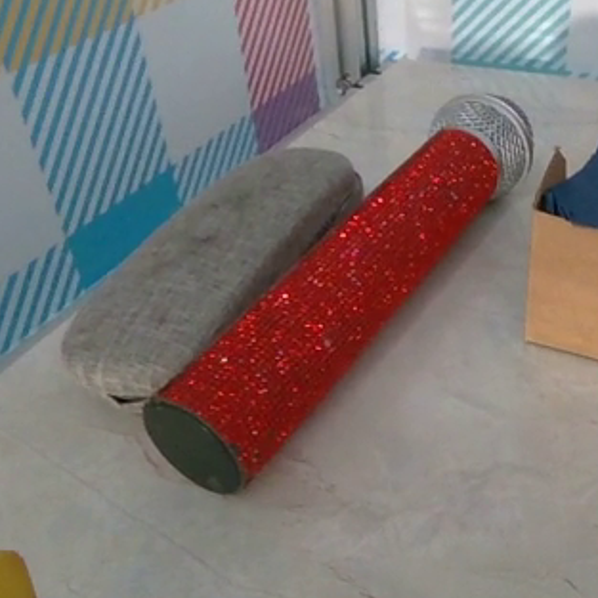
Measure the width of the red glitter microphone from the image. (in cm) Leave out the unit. 3.7
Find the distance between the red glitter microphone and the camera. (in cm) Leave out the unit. 25.6
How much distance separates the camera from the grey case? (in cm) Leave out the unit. 26.9
